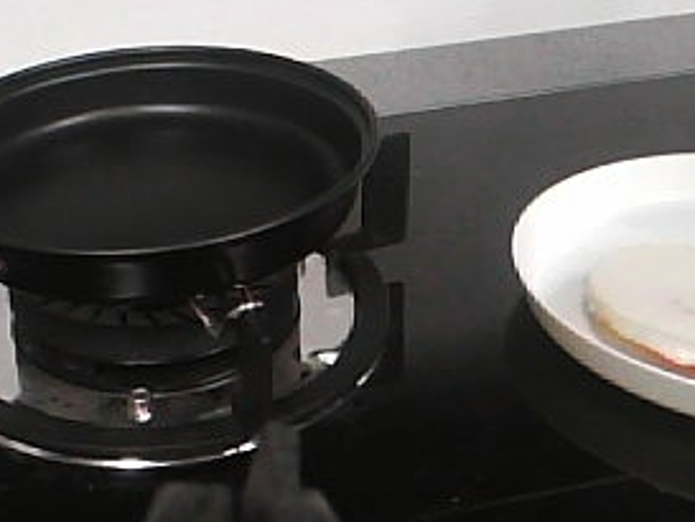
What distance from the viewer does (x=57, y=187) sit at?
0.46 meters

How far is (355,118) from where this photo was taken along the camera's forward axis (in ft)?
1.48

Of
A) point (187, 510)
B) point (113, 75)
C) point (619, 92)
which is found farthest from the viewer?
point (619, 92)

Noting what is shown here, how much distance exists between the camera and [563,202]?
531 millimetres

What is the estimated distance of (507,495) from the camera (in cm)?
40.1

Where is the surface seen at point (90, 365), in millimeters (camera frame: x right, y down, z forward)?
(-89, 36, 427)

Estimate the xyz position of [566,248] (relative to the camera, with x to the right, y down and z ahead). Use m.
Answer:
(0.088, -0.005, 0.513)

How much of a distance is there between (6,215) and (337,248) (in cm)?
13.7

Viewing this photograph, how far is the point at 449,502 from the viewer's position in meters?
0.40

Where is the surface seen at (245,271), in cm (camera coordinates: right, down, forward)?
(-3.1, 0.3, 37.8)

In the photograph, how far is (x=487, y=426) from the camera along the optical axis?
1.418ft

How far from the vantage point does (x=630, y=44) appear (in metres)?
0.77

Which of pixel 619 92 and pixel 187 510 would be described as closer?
pixel 187 510

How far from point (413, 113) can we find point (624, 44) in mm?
167

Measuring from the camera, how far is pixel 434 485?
40.5 centimetres

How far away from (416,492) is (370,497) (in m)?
0.01

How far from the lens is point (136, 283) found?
370 mm

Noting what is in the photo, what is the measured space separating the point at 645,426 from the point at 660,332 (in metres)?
0.03

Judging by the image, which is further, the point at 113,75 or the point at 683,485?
the point at 113,75

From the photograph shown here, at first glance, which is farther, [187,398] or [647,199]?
[647,199]

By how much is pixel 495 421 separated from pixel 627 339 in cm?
5.3

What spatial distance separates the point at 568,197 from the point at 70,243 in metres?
0.22

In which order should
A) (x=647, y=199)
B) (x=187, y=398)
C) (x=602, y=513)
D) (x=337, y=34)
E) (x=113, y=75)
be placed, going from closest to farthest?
(x=602, y=513) → (x=187, y=398) → (x=113, y=75) → (x=647, y=199) → (x=337, y=34)
